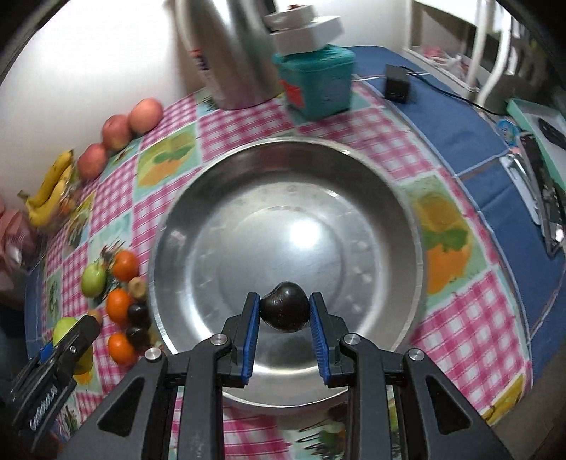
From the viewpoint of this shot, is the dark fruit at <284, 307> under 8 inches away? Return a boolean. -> True
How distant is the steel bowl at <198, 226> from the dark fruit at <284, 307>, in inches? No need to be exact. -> Approximately 6 inches
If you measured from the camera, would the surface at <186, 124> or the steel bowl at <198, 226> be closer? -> The steel bowl at <198, 226>
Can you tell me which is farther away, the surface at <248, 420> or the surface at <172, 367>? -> The surface at <248, 420>
